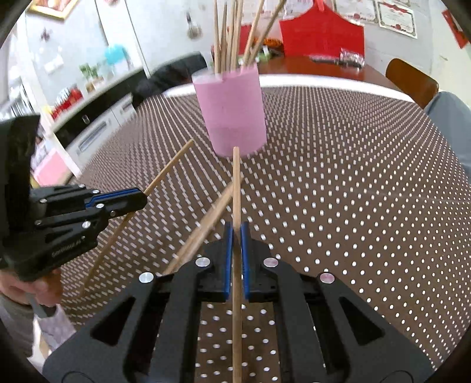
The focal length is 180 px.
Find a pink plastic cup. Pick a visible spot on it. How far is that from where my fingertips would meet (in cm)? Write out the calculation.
Where the fingertips would meet: pixel (237, 231), depth ~ 12.9 cm
Pink plastic cup: pixel (229, 97), depth ~ 18.2 cm
Ahead = object depth - fingertip depth = 18.2 - 12.9 = 5.3 cm
Right of the fingertips ~ -0.8 cm
Down from the fingertips ~ -12.7 cm
Total distance = sqrt(ahead**2 + right**2 + down**2) = sqrt(5.3**2 + (-0.8)**2 + (-12.7)**2) = 13.8 cm
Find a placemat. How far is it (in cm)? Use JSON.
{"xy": [355, 188], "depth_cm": 17.2}
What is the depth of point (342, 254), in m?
0.130
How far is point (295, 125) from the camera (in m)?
0.270
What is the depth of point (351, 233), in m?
0.141
